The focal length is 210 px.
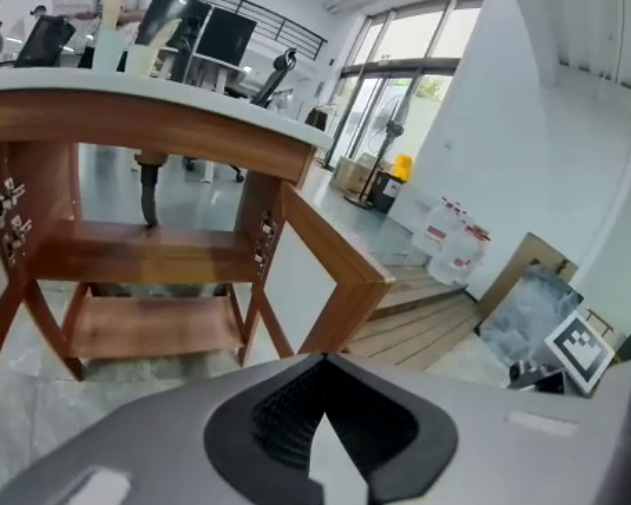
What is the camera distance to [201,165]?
1375mm

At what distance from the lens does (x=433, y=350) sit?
3.197 ft

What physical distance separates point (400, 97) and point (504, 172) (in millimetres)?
2323

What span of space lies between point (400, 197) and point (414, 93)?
196.9 cm

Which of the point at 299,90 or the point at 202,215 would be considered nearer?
the point at 202,215

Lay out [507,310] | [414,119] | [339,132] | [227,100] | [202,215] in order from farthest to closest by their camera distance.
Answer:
1. [339,132]
2. [414,119]
3. [507,310]
4. [202,215]
5. [227,100]

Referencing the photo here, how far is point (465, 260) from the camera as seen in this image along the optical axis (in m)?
1.45

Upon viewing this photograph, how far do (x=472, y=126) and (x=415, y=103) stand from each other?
4.359ft

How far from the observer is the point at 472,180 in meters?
1.83

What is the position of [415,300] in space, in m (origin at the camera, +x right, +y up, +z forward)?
(0.589, -0.287, 1.133)

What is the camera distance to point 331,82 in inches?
165.26

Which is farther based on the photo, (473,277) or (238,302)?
(473,277)

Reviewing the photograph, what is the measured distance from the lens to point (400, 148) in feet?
9.60

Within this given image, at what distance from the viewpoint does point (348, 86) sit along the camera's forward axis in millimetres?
3890

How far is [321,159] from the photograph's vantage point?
4.45m

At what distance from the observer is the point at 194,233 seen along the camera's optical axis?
0.50 meters

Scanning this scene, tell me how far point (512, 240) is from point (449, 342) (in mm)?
1335

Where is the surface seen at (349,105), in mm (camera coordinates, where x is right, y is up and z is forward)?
(706, 3105, 3812)

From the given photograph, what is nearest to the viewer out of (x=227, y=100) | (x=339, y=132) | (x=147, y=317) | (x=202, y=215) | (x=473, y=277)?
(x=227, y=100)

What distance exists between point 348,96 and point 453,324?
475.0 centimetres

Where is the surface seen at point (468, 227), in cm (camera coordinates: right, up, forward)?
(119.7, 19.4, 140.0)

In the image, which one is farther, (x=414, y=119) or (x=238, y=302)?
(x=414, y=119)

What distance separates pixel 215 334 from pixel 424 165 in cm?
275.6
